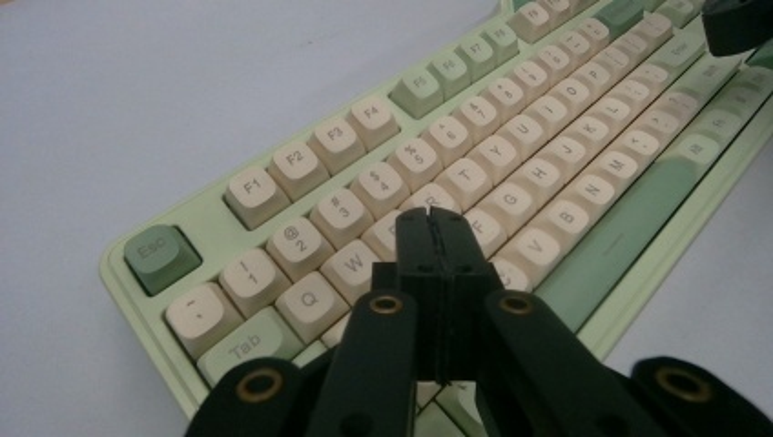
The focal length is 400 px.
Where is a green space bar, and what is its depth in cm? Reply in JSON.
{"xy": [595, 266], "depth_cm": 13.8}
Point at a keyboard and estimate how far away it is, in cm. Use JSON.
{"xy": [569, 128], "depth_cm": 17.6}
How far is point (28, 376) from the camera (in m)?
0.143
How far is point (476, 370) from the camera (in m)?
0.075
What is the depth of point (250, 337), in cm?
12.0
